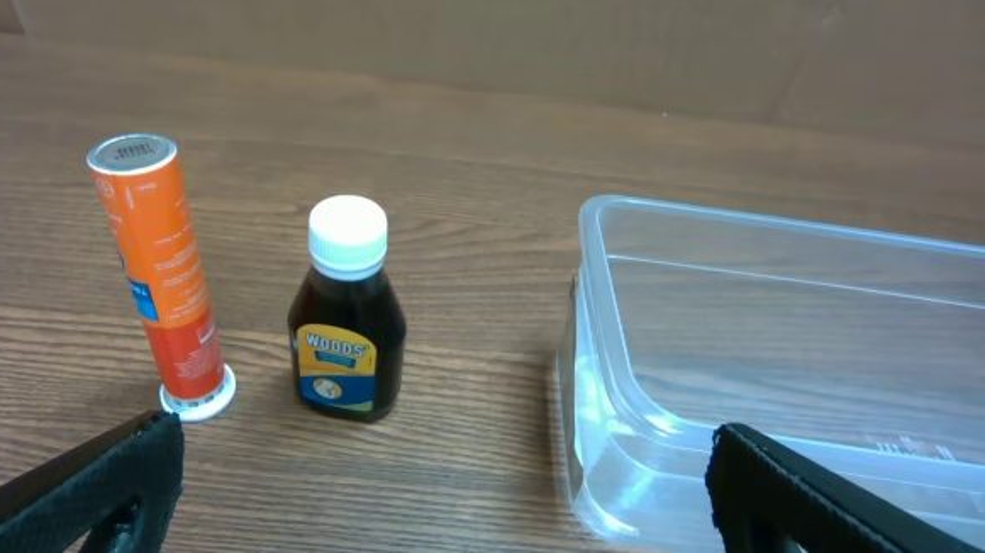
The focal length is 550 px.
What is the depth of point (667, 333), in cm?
32.9
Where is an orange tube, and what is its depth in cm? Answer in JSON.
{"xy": [153, 273], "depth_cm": 19.8}
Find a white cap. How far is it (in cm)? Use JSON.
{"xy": [348, 238], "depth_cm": 20.2}
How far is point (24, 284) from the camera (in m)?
0.310
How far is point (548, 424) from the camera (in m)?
0.279
